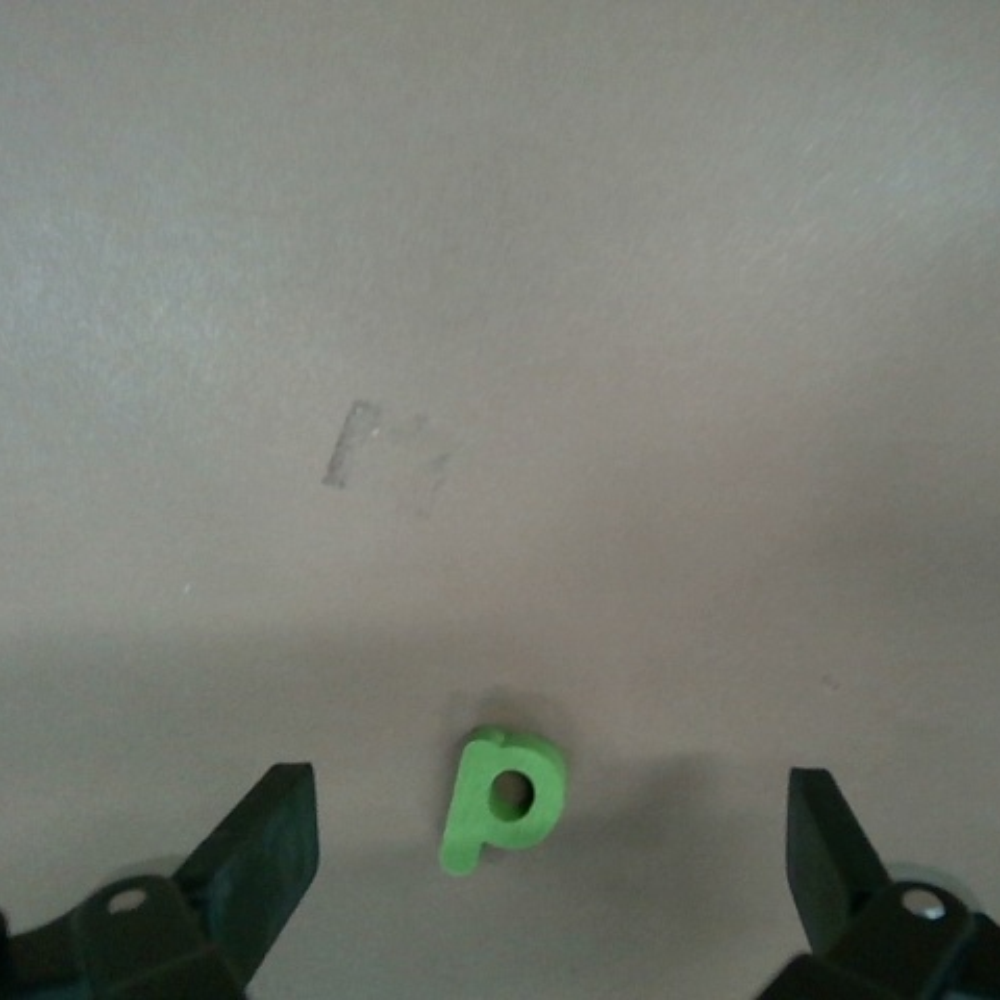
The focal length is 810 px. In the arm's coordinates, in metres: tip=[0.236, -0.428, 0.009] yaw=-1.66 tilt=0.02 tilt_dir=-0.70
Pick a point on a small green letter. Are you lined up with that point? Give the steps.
Small green letter: pixel (498, 796)
Going straight down, the gripper lands at: (553, 796)
Error right in the picture ~ -0.013 m
Error up in the picture ~ -0.002 m
Picture right, in the arm's axes = (cos(yaw), sin(yaw)) = (cos(-1.66), sin(-1.66)) = (-0.089, -0.996)
Picture up, in the arm's axes = (-sin(yaw), cos(yaw)) = (0.996, -0.089)
Move = error right * picture right + error up * picture up = -0.013 * (-0.089, -0.996) + (-0.002) * (0.996, -0.089) = (-0.001, 0.013) m
Goal = tip + move = (0.236, -0.428) + (-0.001, 0.013) = (0.235, -0.415) m
Length of the move = sqrt((-0.001)**2 + 0.013**2) = 0.013 m
Lined up (within 0.02 m)? 0.013 < 0.02, so yes
